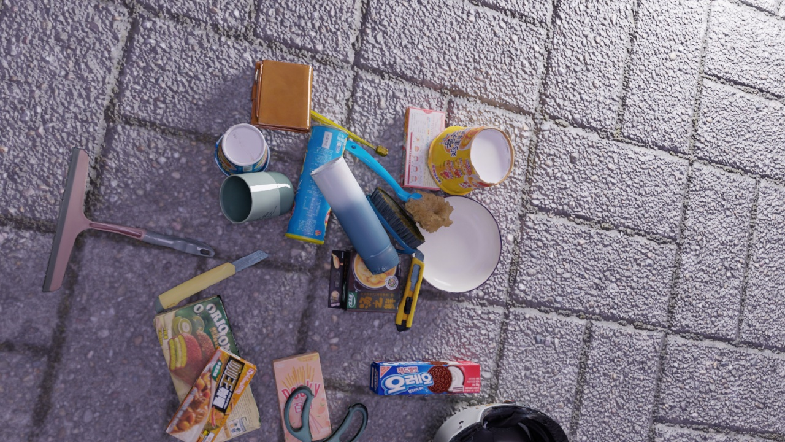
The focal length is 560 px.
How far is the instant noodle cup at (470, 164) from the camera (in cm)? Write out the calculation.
Edges: (427, 160), (513, 160)
Actual size parallel to the image plane ~ 16.4 cm
Size in the image = 513 - 427 = 86 px
Distance = focal length * actual size / size in the image = 560 * 16.4 / 86 = 106.8 cm
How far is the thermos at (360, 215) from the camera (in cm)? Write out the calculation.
Edges: (325, 164), (389, 270)
Actual size parallel to the image plane ~ 21.8 cm
Size in the image = sqrt((389 - 325)**2 + (270 - 164)**2) = 124 px
Distance = focal length * actual size / size in the image = 560 * 21.8 / 124 = 98.5 cm
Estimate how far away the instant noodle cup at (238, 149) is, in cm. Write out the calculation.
Edges: (215, 149), (269, 149)
Actual size parallel to the image plane ~ 9.3 cm
Size in the image = 269 - 215 = 54 px
Distance = focal length * actual size / size in the image = 560 * 9.3 / 54 = 96.4 cm
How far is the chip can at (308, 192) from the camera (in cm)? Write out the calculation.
Edges: (330, 127), (302, 241)
Actual size parallel to the image plane ~ 21.4 cm
Size in the image = sqrt((330 - 302)**2 + (241 - 127)**2) = 117 px
Distance = focal length * actual size / size in the image = 560 * 21.4 / 117 = 102.4 cm
